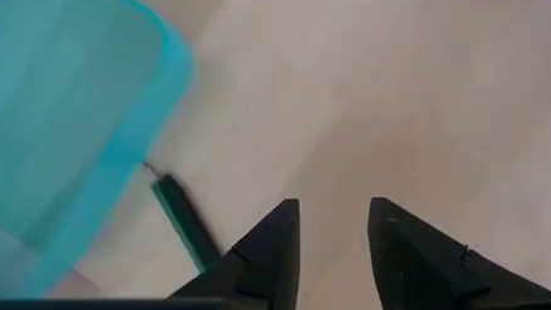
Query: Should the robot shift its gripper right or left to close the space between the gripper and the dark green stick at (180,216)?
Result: Left.
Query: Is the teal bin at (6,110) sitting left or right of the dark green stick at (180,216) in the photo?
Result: Left.
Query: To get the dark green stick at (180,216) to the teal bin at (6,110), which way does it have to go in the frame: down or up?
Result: Up.
